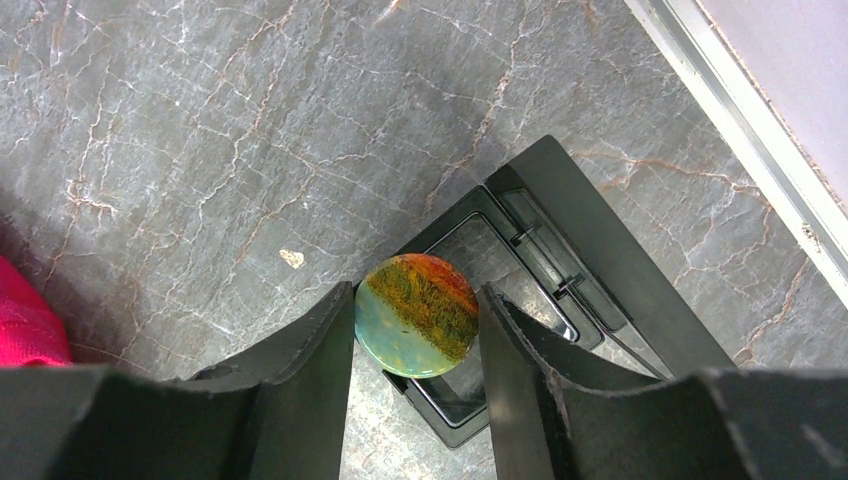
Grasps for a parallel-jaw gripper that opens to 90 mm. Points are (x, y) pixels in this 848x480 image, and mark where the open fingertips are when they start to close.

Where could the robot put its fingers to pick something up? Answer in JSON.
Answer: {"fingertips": [[519, 286], [629, 202]]}

